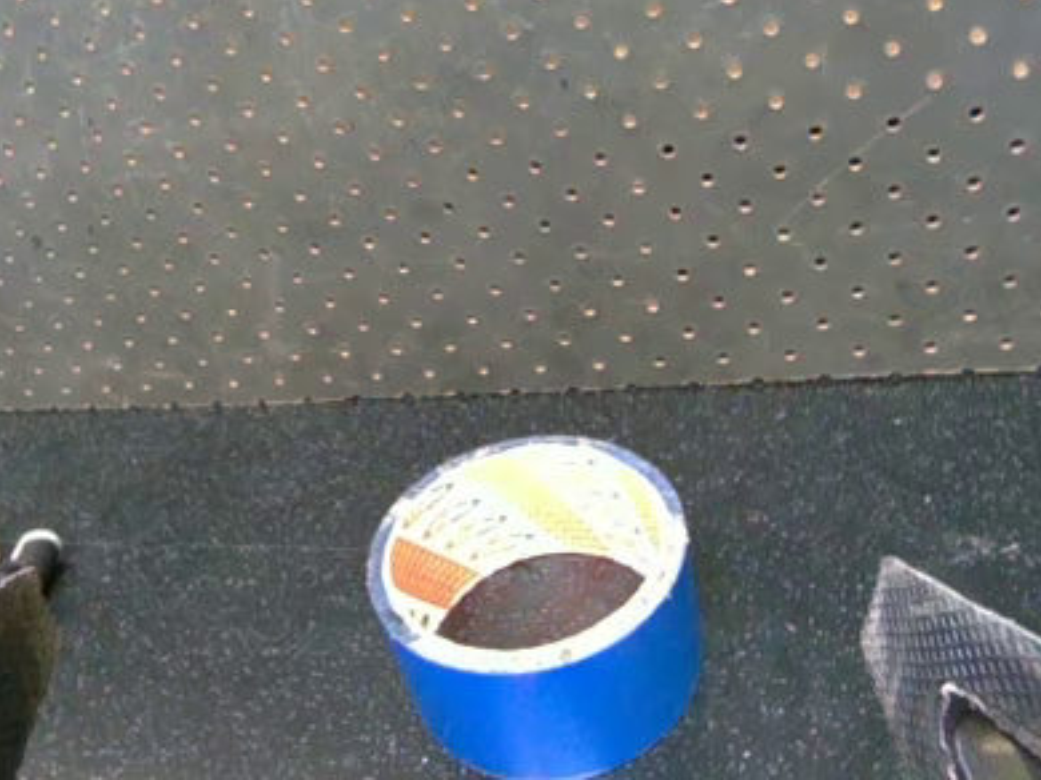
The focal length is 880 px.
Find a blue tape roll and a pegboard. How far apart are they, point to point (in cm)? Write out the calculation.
Blue tape roll: pixel (551, 711), depth ≈ 21.8 cm
Pegboard: pixel (698, 100), depth ≈ 31.7 cm
Difference across the image ≈ 18.8 cm
Depth difference = 31.7 - 21.8 = 9.9 cm
Distance = √(difference across the image² + depth difference²) = √(18.8² + 9.9²) = 21.2 cm
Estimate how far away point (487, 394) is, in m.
0.40
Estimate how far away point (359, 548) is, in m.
0.33
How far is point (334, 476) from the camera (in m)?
0.37
